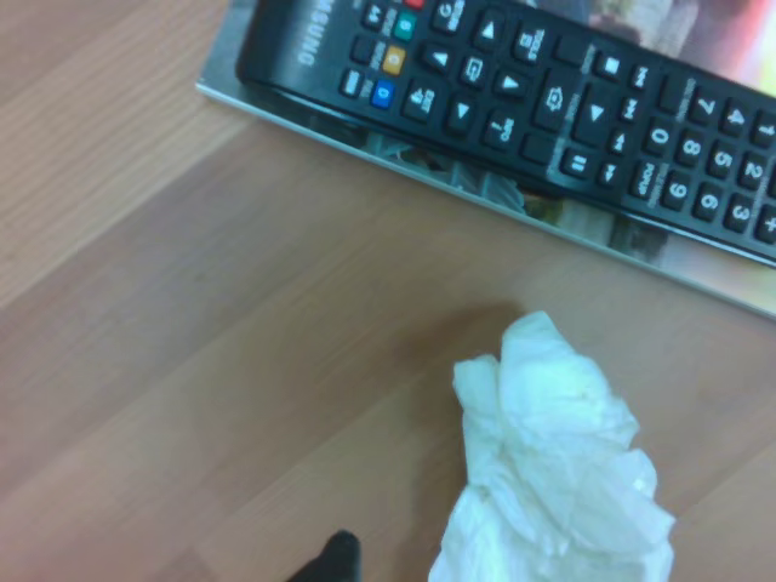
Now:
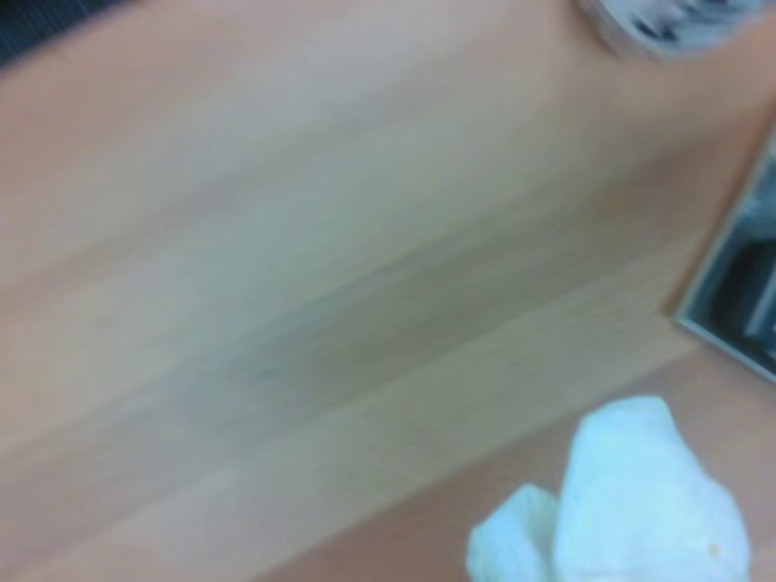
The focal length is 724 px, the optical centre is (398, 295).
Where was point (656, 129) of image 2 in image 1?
out of view
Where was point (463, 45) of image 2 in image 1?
out of view
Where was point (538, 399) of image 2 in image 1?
out of view
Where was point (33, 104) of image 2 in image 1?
out of view
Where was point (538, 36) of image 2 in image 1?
out of view
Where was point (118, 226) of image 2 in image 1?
out of view
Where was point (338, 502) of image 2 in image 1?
out of view
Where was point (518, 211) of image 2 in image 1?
out of view
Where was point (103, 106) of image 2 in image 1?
out of view
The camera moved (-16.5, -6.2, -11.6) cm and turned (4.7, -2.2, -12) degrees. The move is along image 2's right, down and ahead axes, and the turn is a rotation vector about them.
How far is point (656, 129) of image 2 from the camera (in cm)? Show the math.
Match in image 1: out of view, so can't triangulate
Depth: about 32.5 cm
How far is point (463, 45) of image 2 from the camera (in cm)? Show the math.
Match in image 1: out of view, so can't triangulate
Depth: about 31.5 cm
